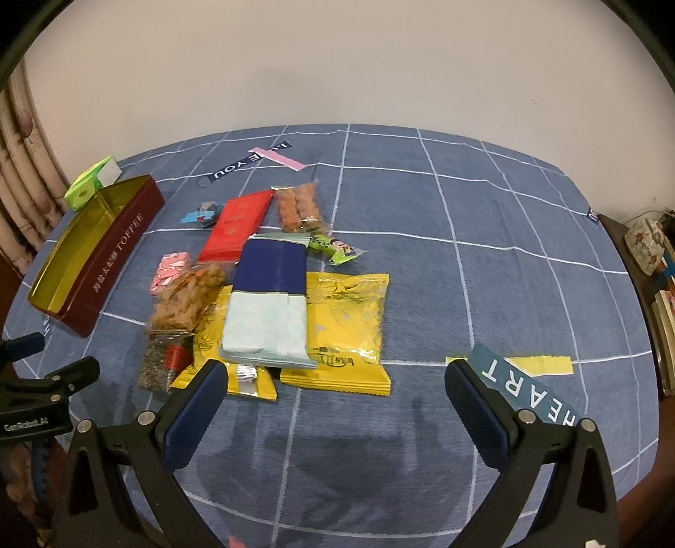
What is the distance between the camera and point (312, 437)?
Depth: 14.7 centimeters.
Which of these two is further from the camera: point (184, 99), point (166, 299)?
Looks like point (184, 99).
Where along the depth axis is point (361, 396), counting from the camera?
Somewhere near 16.2 centimeters.
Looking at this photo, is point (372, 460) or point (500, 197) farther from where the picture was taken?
The farther one is point (500, 197).
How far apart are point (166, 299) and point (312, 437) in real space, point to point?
Just about 14.3 centimeters.
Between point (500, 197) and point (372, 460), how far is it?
Roughly 33.5 centimeters in a straight line.
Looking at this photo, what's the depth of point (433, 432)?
The depth is 14.3 centimeters.
